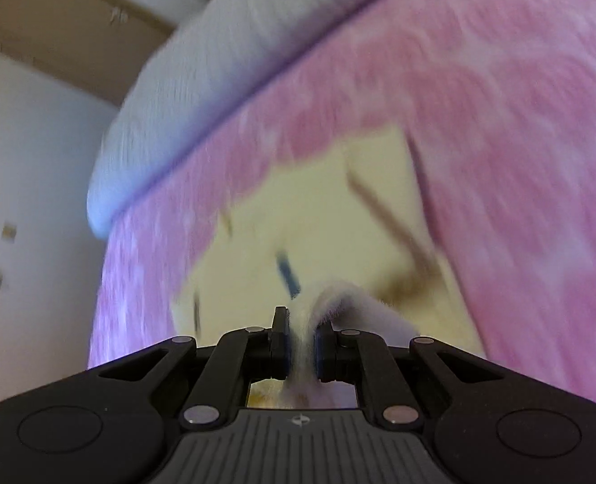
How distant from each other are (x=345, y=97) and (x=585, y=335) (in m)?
0.427

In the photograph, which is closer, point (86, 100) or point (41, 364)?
point (41, 364)

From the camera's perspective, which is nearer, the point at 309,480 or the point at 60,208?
the point at 309,480

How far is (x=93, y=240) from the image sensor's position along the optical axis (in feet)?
6.151

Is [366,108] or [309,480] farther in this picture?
[366,108]

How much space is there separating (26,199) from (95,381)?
2.250 metres

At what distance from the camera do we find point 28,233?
153.7cm

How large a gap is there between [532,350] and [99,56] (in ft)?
8.292

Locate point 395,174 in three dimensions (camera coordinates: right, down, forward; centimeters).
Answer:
(10.4, -7.3, 34.6)

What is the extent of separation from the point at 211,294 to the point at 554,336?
1.547ft

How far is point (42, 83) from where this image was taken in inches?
71.04

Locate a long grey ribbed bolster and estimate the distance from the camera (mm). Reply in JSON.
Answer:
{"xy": [214, 53], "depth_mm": 639}

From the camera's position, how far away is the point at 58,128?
1.862 m

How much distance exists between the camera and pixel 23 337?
132.9cm

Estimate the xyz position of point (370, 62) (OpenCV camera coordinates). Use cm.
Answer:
(10.7, -26.6, 44.0)

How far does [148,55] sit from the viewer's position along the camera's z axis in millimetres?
1803

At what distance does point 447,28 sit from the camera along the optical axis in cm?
35.2

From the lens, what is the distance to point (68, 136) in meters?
1.917
